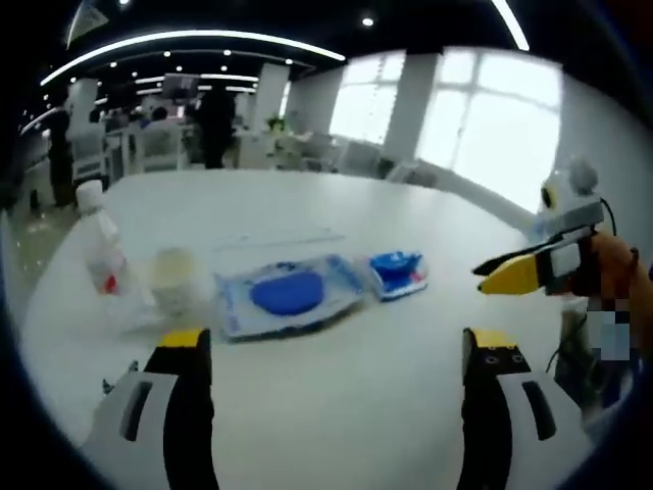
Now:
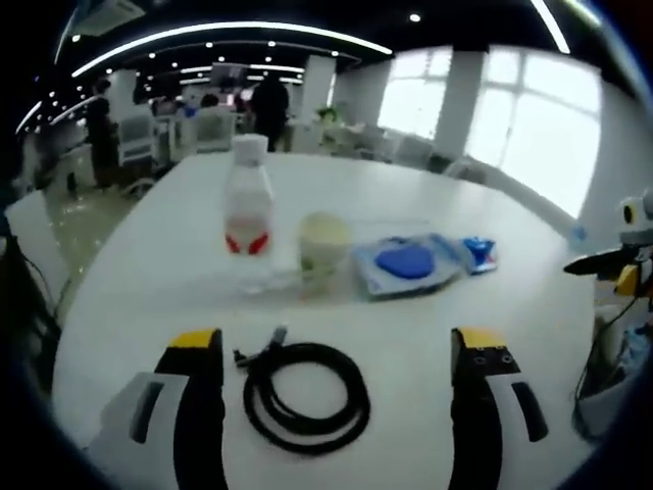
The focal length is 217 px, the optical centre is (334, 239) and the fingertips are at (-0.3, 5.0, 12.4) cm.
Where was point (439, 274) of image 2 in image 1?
[329, 305]
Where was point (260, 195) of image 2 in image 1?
[99, 238]
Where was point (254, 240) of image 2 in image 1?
[106, 281]
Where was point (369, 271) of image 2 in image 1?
[233, 308]
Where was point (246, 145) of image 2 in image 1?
[86, 194]
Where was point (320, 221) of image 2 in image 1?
[167, 258]
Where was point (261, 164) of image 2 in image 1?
[100, 209]
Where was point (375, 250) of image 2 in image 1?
[255, 280]
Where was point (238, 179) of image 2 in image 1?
[86, 226]
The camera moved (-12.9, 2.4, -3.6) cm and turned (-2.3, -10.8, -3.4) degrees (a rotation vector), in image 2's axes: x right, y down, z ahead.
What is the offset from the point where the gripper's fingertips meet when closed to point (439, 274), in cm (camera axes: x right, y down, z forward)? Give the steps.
Same point in image 1: (329, 305)
Lens distortion: too large to triangulate
Estimated depth ≈ 31.8 cm
Right of the camera ≈ 16.8 cm
Down from the camera ≈ 5.5 cm
From the fingertips = (right, down, depth) - fingertips = (16.8, 5.5, 31.8) - (-0.3, 5.0, 12.4) = (17.1, 0.5, 19.4) cm
Between the fingers? no
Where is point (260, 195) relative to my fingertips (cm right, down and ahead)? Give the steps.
Same point in image 1: (99, 238)
Lens distortion: too large to triangulate
Estimated depth ≈ 18.6 cm
Right of the camera ≈ -6.7 cm
Down from the camera ≈ -4.0 cm
From the fingertips = (right, down, depth) - fingertips = (-6.7, -4.0, 18.6) - (-0.3, 5.0, 12.4) = (-6.4, -9.0, 6.2) cm
Between the fingers? no
